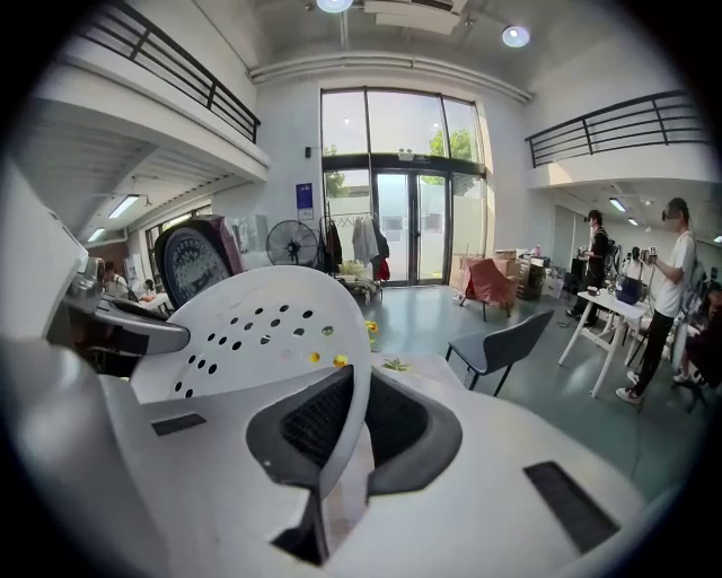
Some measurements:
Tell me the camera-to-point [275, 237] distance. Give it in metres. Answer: 2.44 metres.
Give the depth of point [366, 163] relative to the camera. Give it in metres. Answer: 2.83 metres.
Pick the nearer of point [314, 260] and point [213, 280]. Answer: Point [213, 280].
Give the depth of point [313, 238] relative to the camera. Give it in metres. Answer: 2.96 metres.
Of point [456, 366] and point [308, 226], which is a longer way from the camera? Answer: Point [308, 226].
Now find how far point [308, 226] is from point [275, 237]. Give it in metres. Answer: 0.67 metres.
